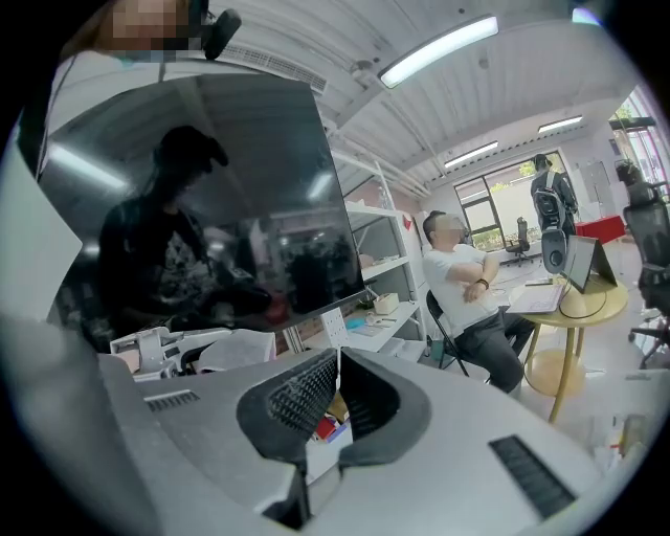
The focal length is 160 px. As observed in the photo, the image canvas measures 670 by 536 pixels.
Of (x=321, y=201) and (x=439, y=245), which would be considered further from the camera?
(x=439, y=245)

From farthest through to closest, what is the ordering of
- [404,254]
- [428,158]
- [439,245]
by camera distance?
[428,158]
[404,254]
[439,245]

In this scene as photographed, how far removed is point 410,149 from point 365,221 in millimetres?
2513

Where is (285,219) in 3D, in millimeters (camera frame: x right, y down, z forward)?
(-102, -102, 283)

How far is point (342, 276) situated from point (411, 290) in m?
1.38

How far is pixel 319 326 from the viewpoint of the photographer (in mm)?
1467

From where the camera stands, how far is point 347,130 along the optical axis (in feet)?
5.90

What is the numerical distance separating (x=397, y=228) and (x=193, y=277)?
1.54 metres

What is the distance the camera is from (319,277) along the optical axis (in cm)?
31.4

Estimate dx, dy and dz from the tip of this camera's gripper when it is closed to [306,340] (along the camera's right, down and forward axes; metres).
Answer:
(-0.268, 0.525, 1.150)

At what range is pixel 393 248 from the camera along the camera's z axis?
5.142 feet

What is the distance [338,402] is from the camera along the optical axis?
0.83 metres

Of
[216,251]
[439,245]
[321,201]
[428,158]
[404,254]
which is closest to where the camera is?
[216,251]

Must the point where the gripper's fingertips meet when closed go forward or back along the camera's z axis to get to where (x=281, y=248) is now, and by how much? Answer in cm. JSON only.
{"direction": "forward", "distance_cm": 16.9}

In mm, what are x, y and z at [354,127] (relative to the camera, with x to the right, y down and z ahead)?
(222, -2064, 1760)

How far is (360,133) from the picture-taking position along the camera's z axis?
190.8 cm

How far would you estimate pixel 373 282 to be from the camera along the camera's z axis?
1.79 m

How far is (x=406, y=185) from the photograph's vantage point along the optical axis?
11.120ft

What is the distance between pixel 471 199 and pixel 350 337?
5.23m

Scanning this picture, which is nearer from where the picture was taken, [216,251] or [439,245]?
[216,251]

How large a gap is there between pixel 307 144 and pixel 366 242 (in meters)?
1.50

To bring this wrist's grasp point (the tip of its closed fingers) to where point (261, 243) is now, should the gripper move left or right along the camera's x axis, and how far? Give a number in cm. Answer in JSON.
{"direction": "left", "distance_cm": 12.8}

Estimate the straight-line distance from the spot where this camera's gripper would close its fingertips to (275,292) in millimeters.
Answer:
188

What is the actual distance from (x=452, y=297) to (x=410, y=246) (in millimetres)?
925

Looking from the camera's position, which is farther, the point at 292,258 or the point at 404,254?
the point at 404,254

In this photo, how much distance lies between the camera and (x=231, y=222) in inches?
9.10

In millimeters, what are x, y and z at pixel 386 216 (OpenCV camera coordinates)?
(426, -499, 1317)
